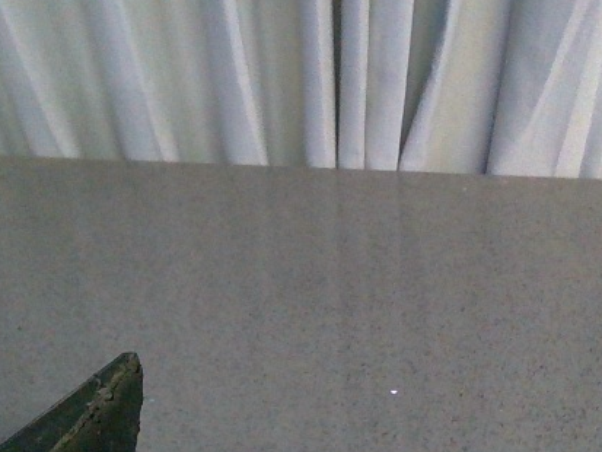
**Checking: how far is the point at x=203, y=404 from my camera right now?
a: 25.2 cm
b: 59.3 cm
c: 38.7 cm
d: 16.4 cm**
c

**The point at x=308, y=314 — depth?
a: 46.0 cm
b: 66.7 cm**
a

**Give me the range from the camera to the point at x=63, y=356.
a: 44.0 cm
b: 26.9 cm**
a

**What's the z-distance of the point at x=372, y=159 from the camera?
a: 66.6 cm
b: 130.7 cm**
a

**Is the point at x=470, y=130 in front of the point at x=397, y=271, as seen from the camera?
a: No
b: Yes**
a

